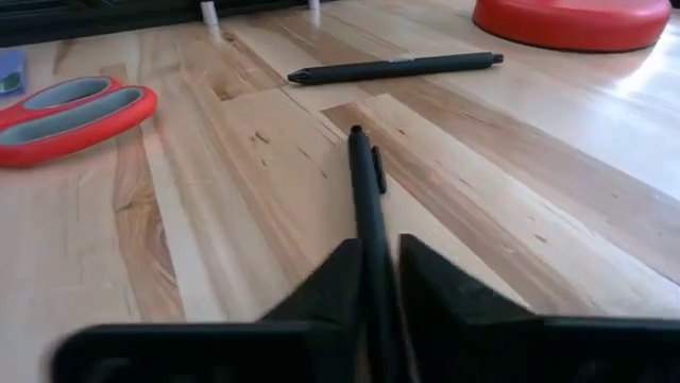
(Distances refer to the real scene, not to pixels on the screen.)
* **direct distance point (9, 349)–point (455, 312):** 12.8 centimeters.
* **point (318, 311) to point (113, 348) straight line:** 3.3 centimeters.
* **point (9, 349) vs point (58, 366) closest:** Point (58, 366).
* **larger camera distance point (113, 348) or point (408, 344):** Point (408, 344).
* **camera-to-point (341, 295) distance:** 6.8 centimeters.
